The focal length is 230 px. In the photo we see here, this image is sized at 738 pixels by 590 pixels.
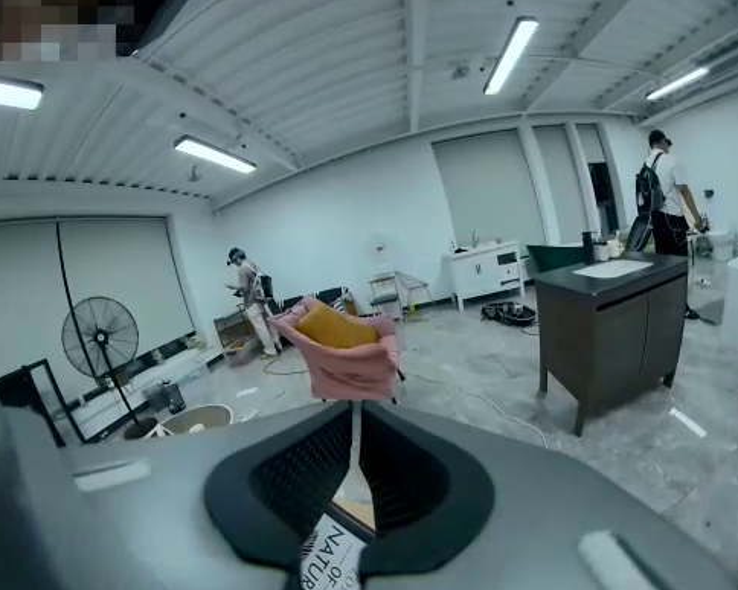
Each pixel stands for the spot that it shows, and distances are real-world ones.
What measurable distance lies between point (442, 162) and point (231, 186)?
3.666m

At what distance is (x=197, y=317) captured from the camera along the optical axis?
3238 millimetres

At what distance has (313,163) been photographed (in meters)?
3.294

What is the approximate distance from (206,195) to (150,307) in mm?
2267

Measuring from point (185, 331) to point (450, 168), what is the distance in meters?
4.979

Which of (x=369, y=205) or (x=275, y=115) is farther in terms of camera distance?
(x=369, y=205)

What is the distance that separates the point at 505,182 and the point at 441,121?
4.518 ft

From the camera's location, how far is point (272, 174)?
3.442m

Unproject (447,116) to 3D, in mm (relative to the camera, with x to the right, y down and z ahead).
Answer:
(1184, -2630, 2845)

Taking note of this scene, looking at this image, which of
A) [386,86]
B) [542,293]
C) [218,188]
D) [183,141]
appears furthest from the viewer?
[218,188]

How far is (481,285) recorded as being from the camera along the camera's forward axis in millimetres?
3022

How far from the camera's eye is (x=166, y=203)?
2.787m

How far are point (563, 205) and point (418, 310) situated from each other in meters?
3.097

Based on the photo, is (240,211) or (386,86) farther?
(240,211)

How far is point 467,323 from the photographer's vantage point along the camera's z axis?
2614 mm

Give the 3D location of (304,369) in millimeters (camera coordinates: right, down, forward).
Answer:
(-727, 846, 2473)

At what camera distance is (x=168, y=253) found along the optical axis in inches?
116.70

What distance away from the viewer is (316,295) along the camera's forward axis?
385.5 cm

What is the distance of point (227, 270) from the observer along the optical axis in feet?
13.095

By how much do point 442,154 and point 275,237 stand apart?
121.46 inches

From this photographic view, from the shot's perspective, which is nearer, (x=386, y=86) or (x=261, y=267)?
(x=386, y=86)

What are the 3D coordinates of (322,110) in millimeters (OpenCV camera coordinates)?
(-527, -2192, 2279)

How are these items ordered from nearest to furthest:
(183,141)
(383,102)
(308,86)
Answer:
(183,141) < (308,86) < (383,102)
